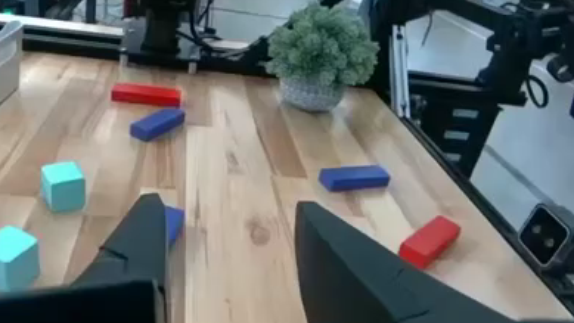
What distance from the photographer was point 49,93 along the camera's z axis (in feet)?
1.905

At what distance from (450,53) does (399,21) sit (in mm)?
3046

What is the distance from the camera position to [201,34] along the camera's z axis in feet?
2.615

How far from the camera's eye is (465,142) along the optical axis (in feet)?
2.988

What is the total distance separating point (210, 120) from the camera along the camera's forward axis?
61.0 cm

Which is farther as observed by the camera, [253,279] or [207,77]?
[207,77]

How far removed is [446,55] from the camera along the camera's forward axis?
11.744 ft

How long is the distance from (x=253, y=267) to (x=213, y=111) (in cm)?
29.8

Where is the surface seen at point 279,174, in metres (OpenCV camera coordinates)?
(-0.010, 0.014, 0.526)

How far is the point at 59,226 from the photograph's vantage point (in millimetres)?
378

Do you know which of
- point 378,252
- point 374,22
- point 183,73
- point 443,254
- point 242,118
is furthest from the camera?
point 374,22

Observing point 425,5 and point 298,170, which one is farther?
point 425,5

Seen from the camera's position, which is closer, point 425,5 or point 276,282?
point 276,282

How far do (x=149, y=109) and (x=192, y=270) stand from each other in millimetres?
295

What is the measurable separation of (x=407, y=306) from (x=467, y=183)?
565 mm

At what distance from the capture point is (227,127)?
0.599 meters

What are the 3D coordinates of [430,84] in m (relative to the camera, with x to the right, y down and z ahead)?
(0.243, -0.133, 0.853)

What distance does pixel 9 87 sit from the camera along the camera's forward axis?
0.547 meters

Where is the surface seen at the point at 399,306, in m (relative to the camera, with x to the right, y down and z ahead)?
(0.014, 0.019, 0.066)

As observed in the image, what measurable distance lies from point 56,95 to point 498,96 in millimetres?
720

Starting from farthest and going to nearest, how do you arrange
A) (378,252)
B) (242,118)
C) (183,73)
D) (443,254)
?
(183,73) > (242,118) > (443,254) > (378,252)

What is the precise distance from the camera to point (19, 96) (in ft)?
1.838

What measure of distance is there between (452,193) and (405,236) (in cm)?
12.4
